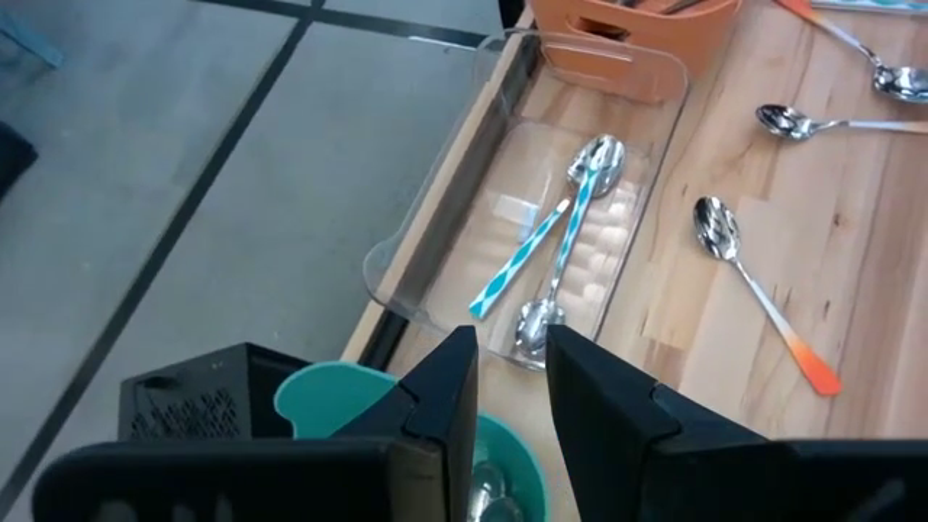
Query: Required end-effector translation to the teal bin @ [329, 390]? Say it as you would aloud.
Result: Four inches to the left, five inches down, seven inches forward.
Query: Compute the distance along the gripper's forward axis from the finger tips to the orange-handled spoon @ [714, 218]. Say it as you would aloud.
Result: Eleven inches.
Query: Is the orange-handled spoon @ [714, 218] found on the right side of the jaws from the camera's view?
Result: Yes.
